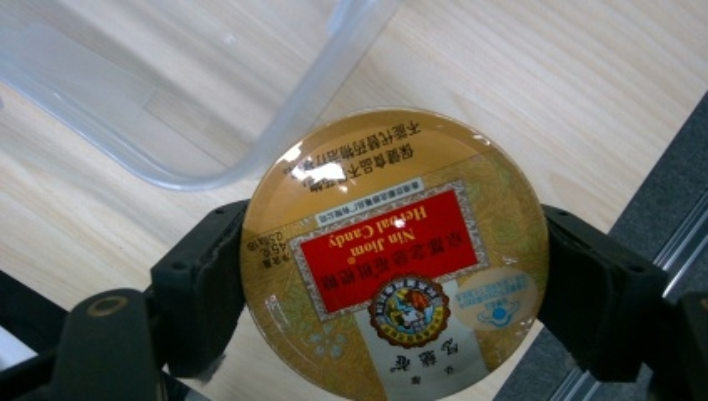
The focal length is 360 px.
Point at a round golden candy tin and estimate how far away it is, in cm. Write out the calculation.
Pixel: (394, 246)
Edge pixels: (242, 253), (546, 253)
Apparent size = 546 - 242 = 304 px
Physical size ≈ 6.5 cm
Depth = focal length · physical size / apparent size = 360 · 6.5 / 304 = 7.7 cm
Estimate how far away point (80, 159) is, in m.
0.23
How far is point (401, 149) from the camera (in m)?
0.07
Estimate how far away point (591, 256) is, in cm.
7.0
